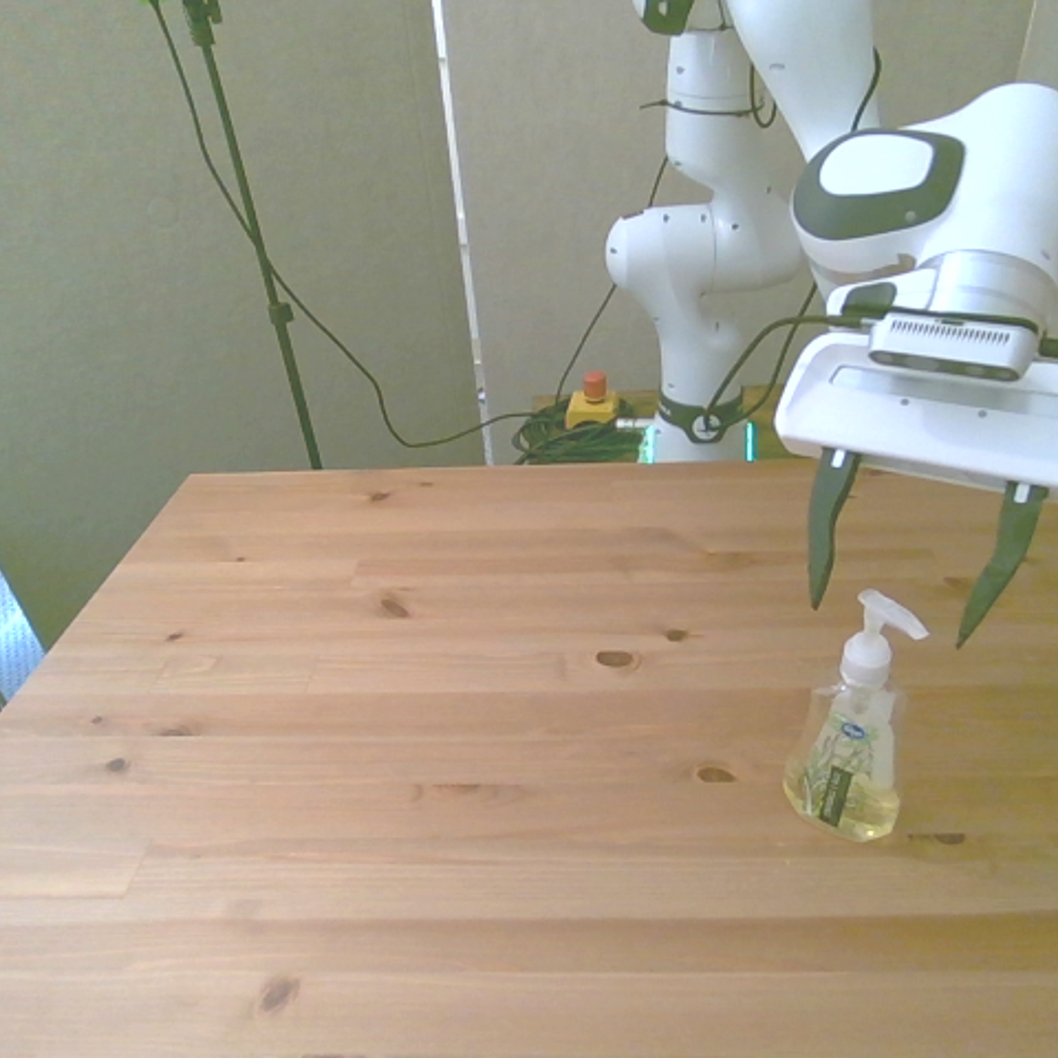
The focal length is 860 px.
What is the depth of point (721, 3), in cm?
79.5
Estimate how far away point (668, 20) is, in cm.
81.3
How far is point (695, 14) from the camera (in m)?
0.81
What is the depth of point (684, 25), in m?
0.82
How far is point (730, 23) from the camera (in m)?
0.82
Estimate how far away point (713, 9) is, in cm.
80.1
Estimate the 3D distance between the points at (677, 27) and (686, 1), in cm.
3.6
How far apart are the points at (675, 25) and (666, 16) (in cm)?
1.4
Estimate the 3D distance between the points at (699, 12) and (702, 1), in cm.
1.1
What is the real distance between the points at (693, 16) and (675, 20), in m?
0.02
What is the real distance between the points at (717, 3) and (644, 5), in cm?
6.9
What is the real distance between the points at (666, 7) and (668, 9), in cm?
0.3
